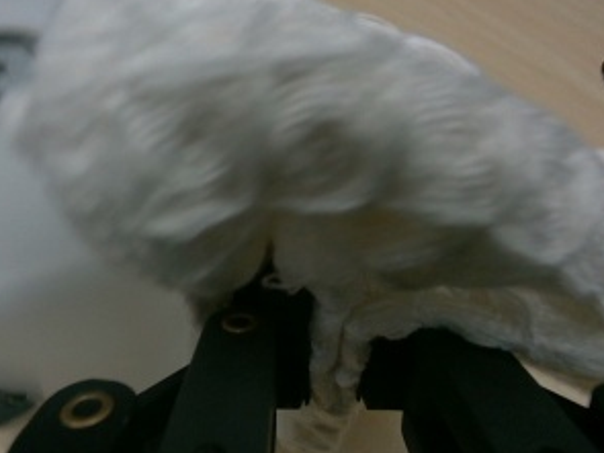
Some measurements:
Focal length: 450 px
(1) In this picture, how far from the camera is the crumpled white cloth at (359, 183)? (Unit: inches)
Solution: It's about 2.3 inches away.
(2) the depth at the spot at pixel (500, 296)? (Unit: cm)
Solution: Around 6.8 centimetres.
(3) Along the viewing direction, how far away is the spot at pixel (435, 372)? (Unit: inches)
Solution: Roughly 2.6 inches.
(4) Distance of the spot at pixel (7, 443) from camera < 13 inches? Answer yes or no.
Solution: yes
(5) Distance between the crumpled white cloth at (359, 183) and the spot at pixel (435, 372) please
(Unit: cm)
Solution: About 3.0 centimetres.
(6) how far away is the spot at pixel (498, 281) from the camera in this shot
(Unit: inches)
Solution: Maybe 2.6 inches.
